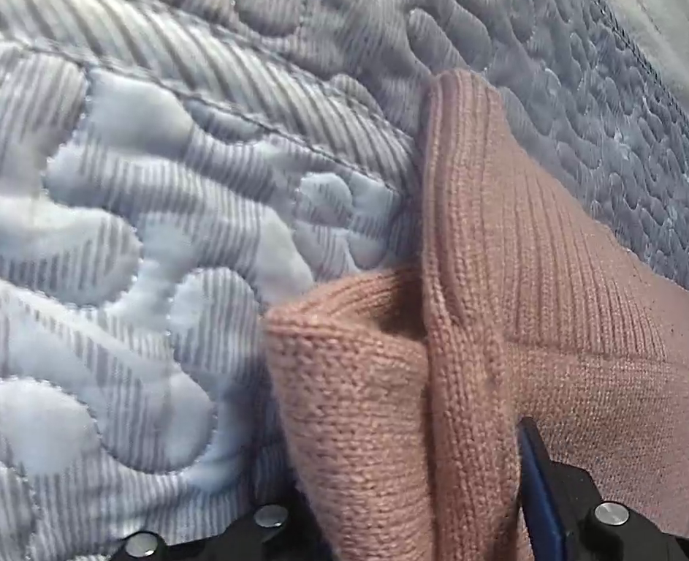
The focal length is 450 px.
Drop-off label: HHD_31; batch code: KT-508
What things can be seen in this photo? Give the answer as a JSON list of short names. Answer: ["knit garment", "quilt", "gripper fingers"]
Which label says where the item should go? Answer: HHD_31
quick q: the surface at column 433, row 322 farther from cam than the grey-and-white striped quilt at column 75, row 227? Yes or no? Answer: Yes.
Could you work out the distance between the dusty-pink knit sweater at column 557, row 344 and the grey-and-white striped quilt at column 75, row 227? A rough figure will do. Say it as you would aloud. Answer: Thirteen centimetres.
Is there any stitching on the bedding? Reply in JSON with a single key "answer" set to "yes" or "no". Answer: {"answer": "yes"}
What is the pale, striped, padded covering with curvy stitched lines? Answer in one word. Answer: Quilt
